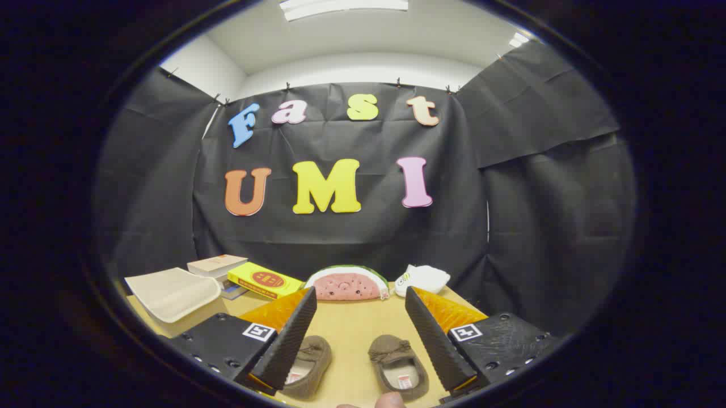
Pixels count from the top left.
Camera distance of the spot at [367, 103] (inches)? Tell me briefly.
It's about 38.3 in away.
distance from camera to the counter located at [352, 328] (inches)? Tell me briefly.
Depth: 14.9 in.
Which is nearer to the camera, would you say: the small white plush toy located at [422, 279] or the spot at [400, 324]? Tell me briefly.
The spot at [400, 324] is closer to the camera.
